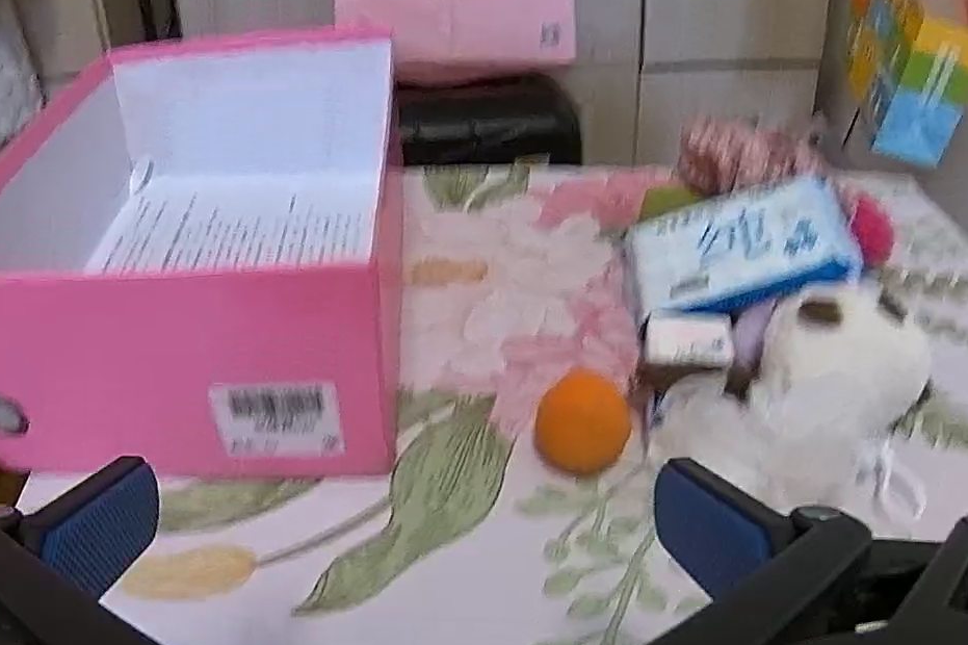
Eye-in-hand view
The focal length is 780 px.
Q: Suppose the white plush toy stays put and the orange ball is blown away from it. Would the orange ball drift to the right in the photo? Answer in JSON.
A: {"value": "no"}
Q: From the viewpoint of someone facing the lens, which side is the orange ball on when compared to the white plush toy, left or right? Answer in JSON.
A: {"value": "right"}
Q: Sorting by position in the frame with the highest in the image listed first, which of the blue tissue pack or the orange ball comes first? Answer in JSON.
A: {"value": "the blue tissue pack"}
Q: With the camera held level facing north, which way from centre lies the blue tissue pack, east or west? Answer in JSON.
A: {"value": "east"}
